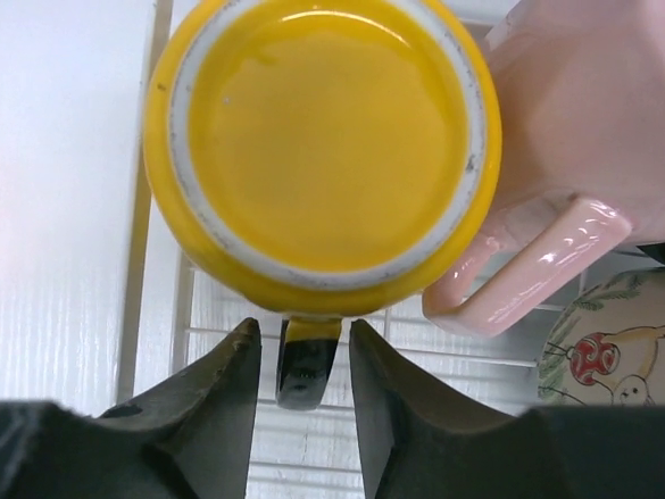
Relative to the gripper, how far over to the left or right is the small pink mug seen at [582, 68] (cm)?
Approximately 5.5 cm right.
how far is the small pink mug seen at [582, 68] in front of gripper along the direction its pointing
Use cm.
0.5 cm along the approach axis.
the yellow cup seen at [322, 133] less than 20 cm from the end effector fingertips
yes
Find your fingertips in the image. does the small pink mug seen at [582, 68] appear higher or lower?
In the image, the small pink mug seen at [582, 68] appears higher than the fingertips.
